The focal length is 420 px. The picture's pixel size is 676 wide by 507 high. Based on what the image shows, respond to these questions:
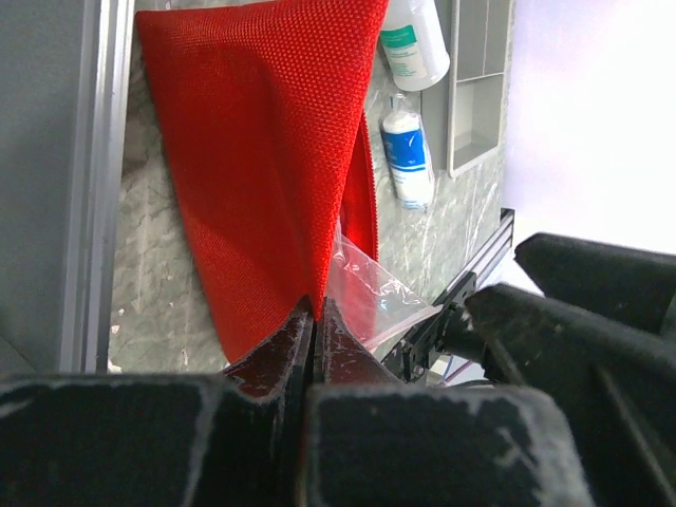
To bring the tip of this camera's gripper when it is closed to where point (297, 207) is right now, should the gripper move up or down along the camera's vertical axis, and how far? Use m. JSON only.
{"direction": "up", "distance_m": 0.033}

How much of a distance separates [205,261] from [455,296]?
0.419 metres

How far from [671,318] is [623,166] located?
57.3cm

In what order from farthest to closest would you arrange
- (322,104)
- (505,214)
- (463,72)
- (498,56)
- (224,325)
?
(505,214)
(498,56)
(463,72)
(224,325)
(322,104)

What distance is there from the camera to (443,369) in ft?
1.829

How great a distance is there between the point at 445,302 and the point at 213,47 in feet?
1.502

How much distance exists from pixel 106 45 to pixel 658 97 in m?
0.676

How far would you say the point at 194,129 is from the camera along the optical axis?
0.162m

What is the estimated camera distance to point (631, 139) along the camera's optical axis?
0.571 metres

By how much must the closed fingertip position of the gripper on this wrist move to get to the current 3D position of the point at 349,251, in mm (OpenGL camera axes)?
(4, 21, -19)

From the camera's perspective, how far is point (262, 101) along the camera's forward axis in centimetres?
12.2

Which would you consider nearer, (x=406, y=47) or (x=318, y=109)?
(x=318, y=109)

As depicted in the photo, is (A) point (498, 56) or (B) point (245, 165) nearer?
(B) point (245, 165)

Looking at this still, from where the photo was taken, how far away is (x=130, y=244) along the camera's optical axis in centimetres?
19.7

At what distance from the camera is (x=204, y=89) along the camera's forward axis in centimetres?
14.6

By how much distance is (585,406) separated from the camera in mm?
105

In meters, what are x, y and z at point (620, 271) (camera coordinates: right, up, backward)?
(0.094, -0.005, -0.136)

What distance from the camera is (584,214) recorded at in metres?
0.654

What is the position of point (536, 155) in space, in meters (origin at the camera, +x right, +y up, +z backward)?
(0.319, 0.161, -0.659)

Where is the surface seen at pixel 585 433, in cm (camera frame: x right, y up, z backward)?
(6.5, -4.6, -10.7)

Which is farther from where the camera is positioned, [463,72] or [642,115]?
[642,115]

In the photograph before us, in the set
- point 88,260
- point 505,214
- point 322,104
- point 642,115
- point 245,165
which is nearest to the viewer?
point 88,260

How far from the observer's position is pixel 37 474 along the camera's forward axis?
0.030 metres

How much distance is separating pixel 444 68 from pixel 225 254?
0.786ft

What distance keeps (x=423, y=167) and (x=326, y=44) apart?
0.265 meters

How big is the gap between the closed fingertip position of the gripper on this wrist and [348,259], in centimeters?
2.6

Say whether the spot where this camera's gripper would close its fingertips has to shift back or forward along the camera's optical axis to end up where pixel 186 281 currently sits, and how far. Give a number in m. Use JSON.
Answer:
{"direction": "forward", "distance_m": 0.077}
